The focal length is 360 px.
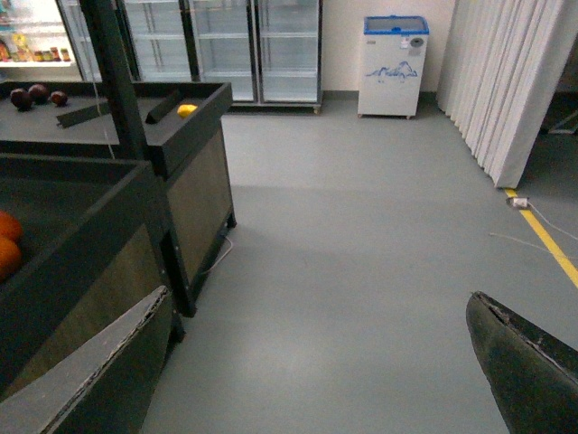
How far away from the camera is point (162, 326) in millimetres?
92

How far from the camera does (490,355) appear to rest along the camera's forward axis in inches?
3.49

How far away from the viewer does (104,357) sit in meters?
0.071

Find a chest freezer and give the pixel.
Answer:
(394, 66)

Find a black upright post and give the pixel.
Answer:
(118, 82)

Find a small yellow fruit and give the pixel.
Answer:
(187,109)

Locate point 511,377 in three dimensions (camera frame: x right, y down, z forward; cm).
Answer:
(5.1, 3.6, 8.2)

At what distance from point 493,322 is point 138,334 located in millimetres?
84

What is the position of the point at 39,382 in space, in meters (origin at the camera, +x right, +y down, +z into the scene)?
(-0.046, 0.030, 0.065)

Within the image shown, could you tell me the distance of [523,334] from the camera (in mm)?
79

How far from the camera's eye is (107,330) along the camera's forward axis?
0.262 feet

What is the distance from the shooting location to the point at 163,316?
94 millimetres

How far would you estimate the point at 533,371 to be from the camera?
7.6 cm

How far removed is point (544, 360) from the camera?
0.240 feet
